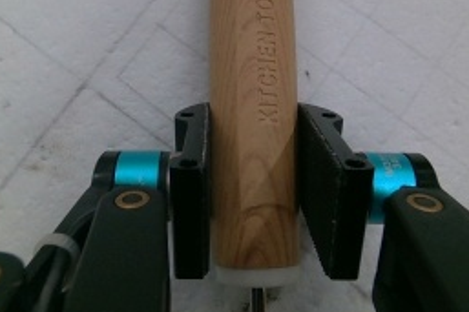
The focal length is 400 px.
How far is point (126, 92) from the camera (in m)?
0.113
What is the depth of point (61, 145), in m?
0.111
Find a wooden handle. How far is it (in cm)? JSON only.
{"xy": [252, 86], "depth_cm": 8.1}
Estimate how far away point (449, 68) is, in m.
0.114
